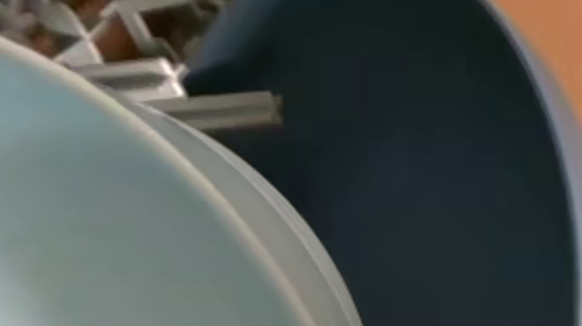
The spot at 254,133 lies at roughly 25cm from the camera.
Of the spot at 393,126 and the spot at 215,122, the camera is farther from the spot at 215,122.
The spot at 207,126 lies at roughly 25cm from the camera.
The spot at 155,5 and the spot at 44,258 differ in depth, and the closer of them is the spot at 44,258.
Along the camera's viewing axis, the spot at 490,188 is 19cm out.
